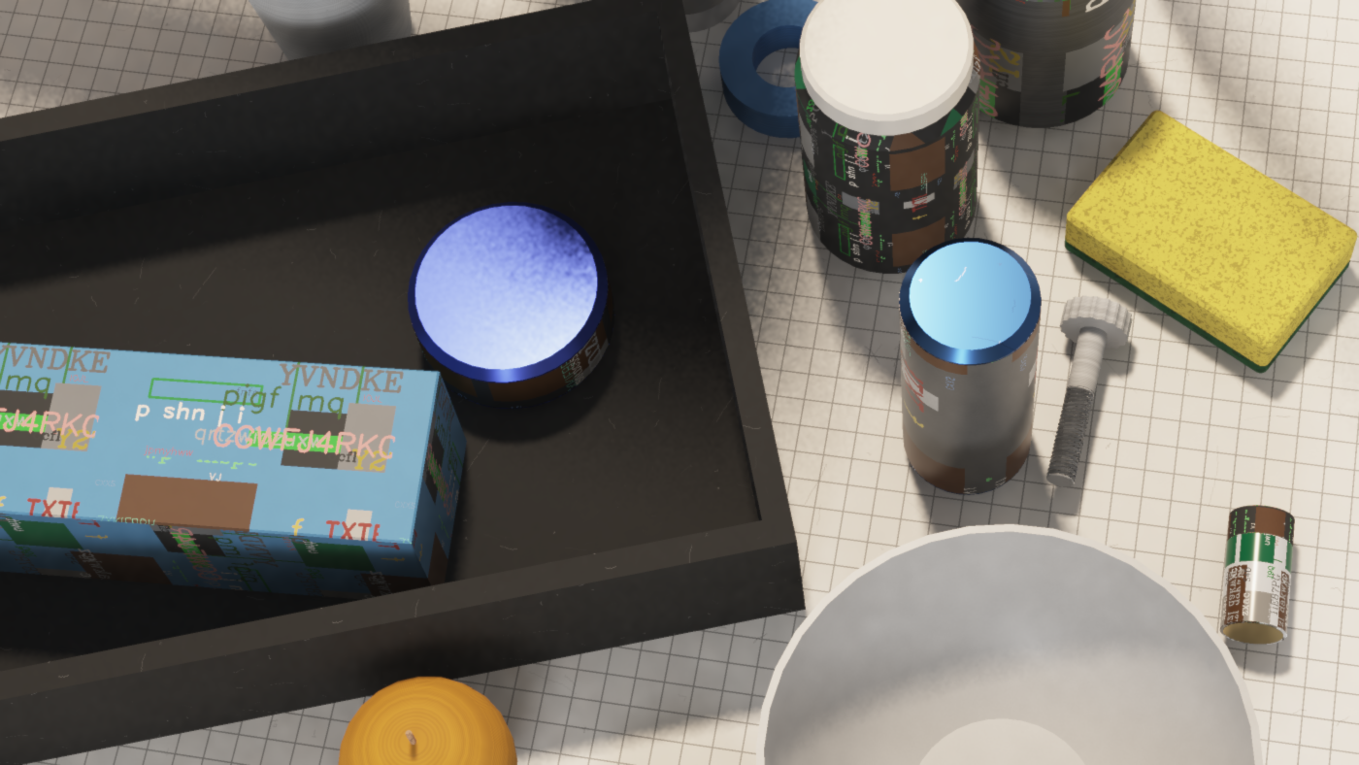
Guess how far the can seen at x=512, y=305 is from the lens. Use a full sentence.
From where the picture was taken, the can seen at x=512, y=305 is about 113.4cm away.
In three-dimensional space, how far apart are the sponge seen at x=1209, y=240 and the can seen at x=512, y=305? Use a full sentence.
The straight-line distance between the sponge seen at x=1209, y=240 and the can seen at x=512, y=305 is 29.2cm.
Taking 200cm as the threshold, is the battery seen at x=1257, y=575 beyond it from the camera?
no
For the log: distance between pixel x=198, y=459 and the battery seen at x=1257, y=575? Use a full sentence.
The distance of pixel x=198, y=459 from the battery seen at x=1257, y=575 is about 42.1cm.
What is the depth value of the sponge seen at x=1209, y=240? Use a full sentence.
Seen from the camera, the sponge seen at x=1209, y=240 lies at a depth of 113.0cm.
